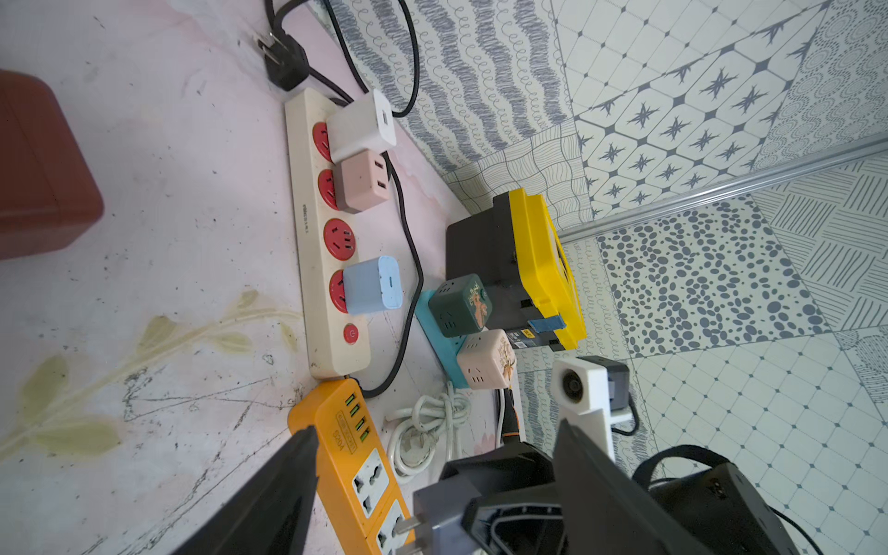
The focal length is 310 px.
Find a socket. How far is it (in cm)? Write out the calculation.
Location: (337, 357)
Opposite edges: (311, 88), (341, 375)
Apparent span = √((341 − 311)² + (375 − 88)²) = 289 px
True span ≈ 24.9 cm
Distance from the camera = focal length × true span ÷ apparent span = 310 × 24.9 ÷ 289 = 26.7 cm
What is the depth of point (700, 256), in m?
0.737
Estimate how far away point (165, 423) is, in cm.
17.4
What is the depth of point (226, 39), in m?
0.267
